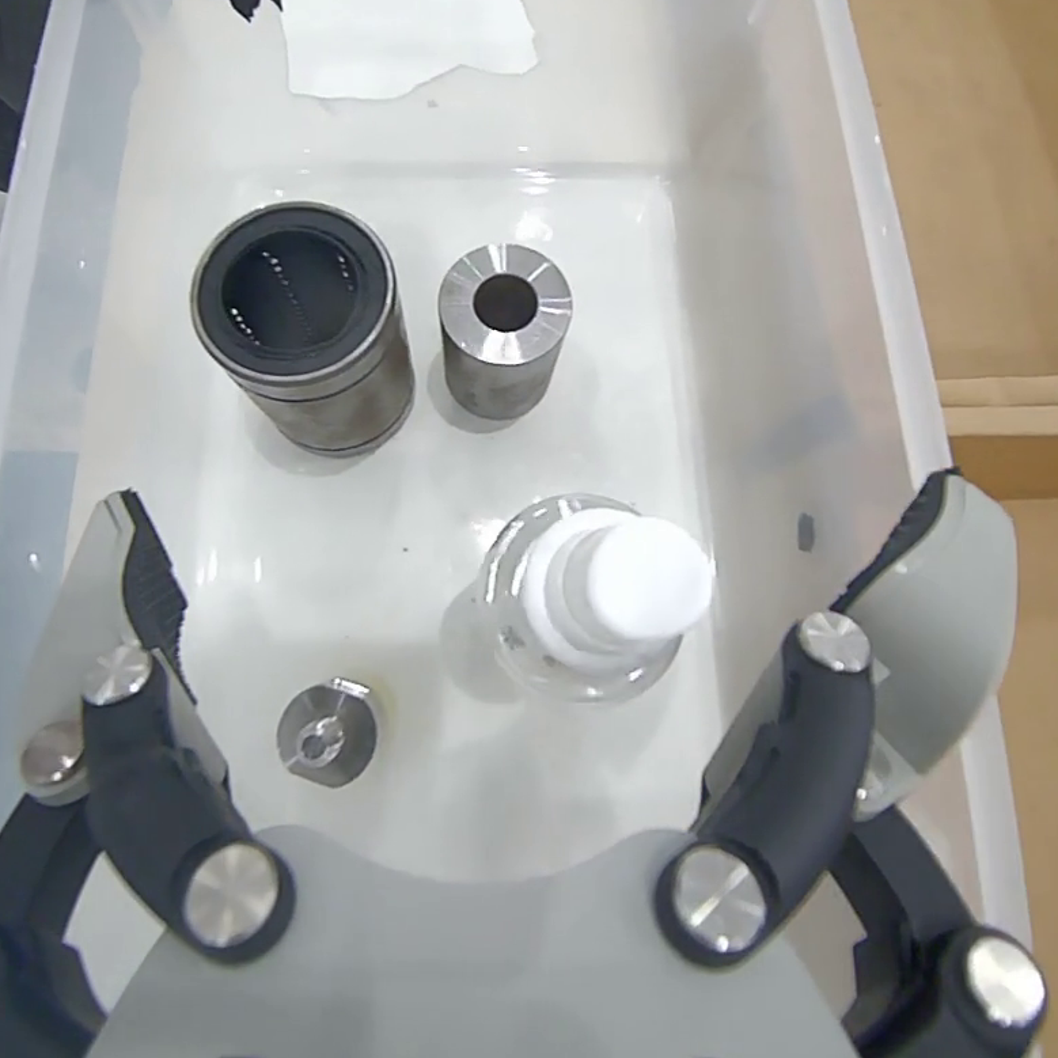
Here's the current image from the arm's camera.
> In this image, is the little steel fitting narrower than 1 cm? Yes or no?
no
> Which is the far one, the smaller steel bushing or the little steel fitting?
the smaller steel bushing
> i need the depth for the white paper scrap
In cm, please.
approximately 19.0 cm
